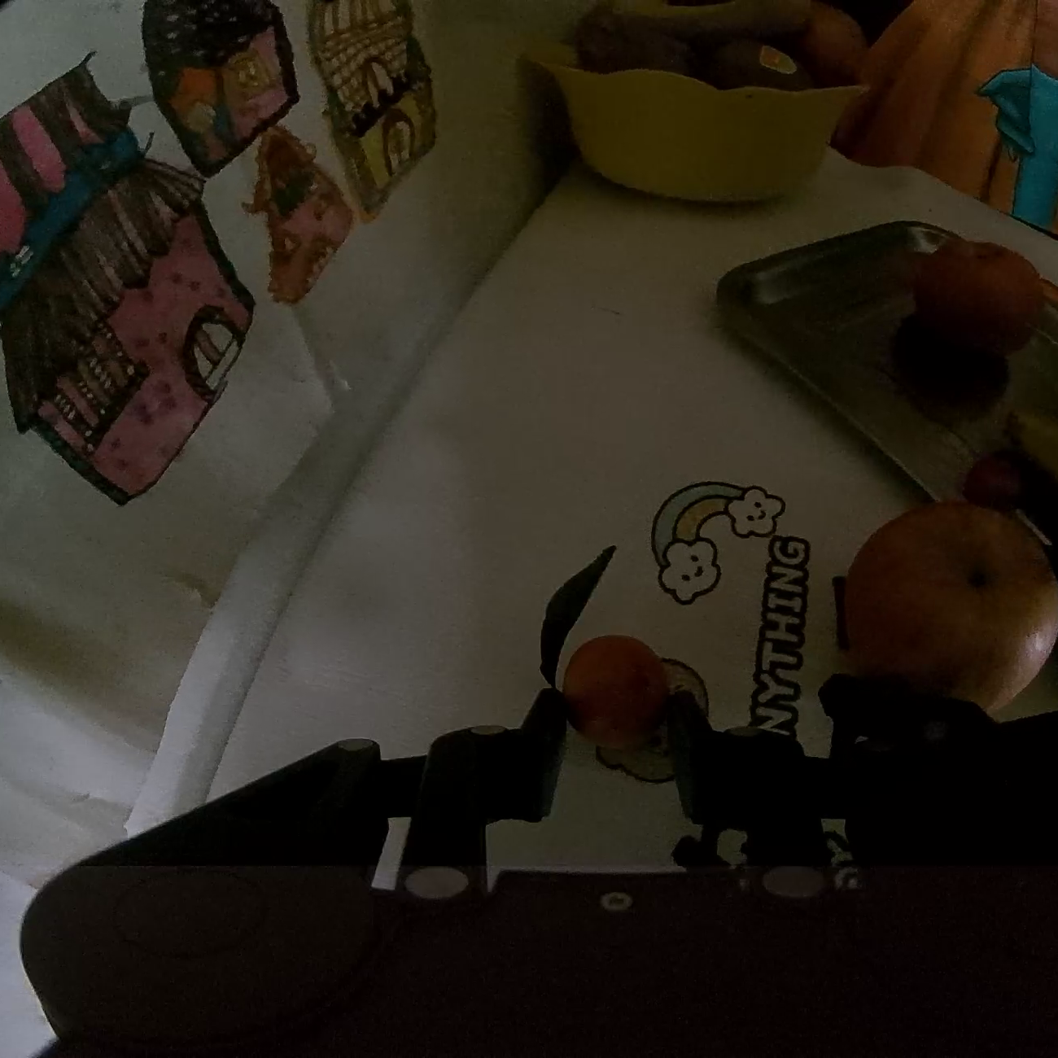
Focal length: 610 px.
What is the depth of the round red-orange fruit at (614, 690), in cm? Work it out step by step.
Real span: about 2.9 cm
Opposite edges: (603, 746), (625, 635)
Apparent span = sqrt((625 - 603)^2 + (746 - 635)^2) = 113 px
Depth = focal length * real span / apparent span = 610 * 2.9 / 113 = 15.7 cm
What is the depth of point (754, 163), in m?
0.293
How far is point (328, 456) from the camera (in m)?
0.213
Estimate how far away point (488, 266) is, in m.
0.305
